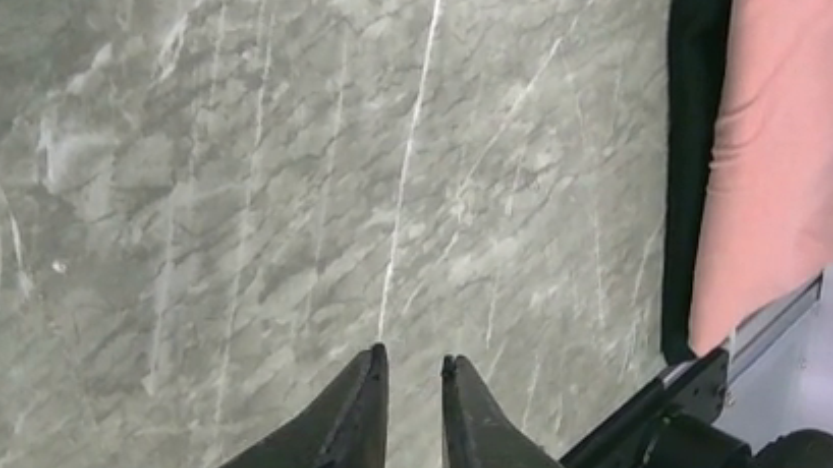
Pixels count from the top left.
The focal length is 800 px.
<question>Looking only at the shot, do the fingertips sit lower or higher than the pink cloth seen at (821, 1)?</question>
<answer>lower</answer>
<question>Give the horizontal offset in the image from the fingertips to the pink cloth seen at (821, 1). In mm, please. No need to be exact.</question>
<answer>right 214 mm</answer>
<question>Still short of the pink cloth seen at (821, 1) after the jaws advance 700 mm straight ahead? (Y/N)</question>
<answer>N</answer>
